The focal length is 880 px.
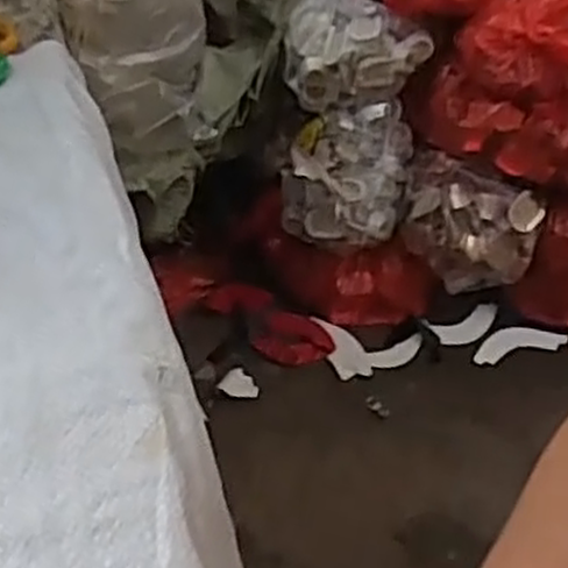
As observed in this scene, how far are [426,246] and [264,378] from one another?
0.29 metres

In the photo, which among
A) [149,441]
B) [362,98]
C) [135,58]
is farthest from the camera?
[362,98]

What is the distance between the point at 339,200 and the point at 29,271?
0.82 metres

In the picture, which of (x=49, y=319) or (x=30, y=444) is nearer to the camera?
(x=30, y=444)

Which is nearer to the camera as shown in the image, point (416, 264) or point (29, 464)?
point (29, 464)

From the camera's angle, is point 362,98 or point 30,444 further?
point 362,98

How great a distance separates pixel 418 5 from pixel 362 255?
36.2 centimetres

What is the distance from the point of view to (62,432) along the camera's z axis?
382mm

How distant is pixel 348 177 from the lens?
1224 millimetres

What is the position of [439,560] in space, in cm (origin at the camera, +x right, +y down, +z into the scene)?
(18.3, 32.7, 109.1)

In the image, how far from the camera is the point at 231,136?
129.1 cm

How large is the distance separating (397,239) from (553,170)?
0.780ft

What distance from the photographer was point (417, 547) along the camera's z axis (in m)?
1.10

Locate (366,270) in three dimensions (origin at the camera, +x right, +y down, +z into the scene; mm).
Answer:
(120, -20, 1309)

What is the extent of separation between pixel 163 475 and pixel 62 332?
9.0 centimetres

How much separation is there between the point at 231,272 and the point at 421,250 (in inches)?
12.70

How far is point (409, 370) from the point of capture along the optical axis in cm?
128.1

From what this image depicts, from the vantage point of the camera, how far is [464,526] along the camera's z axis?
1111 millimetres

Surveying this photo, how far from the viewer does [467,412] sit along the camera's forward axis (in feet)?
4.05

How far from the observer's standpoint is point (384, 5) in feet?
3.90

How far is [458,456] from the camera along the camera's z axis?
1175mm

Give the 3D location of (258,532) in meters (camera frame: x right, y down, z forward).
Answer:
(-0.032, 0.308, 1.126)

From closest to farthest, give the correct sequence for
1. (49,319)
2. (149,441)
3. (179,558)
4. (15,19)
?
(179,558) < (149,441) < (49,319) < (15,19)
